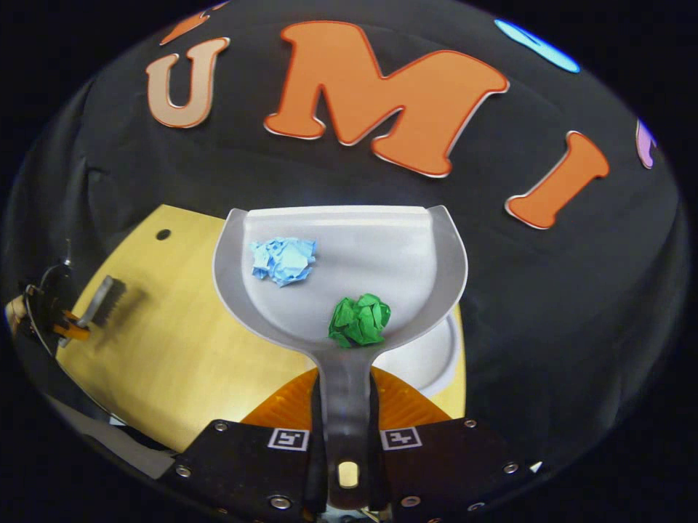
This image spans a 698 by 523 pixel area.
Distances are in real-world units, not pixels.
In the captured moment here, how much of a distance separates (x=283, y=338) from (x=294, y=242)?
8.1 centimetres

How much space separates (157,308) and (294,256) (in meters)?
0.396

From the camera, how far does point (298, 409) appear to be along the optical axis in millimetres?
84

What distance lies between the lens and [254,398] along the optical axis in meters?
0.294

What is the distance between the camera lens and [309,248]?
0.570 ft

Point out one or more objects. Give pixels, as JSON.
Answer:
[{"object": "white bin", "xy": [432, 365]}]

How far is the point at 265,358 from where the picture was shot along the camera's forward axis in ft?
1.181

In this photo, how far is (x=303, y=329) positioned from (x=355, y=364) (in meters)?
0.053

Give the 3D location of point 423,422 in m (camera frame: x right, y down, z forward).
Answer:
(0.032, 0.076, 0.072)

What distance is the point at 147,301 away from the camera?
338 mm

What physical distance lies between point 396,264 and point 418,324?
0.191ft

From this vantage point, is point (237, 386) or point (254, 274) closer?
point (254, 274)

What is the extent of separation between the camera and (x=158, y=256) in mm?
420

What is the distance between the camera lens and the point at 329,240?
0.609 feet

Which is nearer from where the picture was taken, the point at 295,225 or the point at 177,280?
the point at 295,225

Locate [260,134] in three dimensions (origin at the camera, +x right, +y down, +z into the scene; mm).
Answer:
(-172, -288, 374)

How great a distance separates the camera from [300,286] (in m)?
0.172
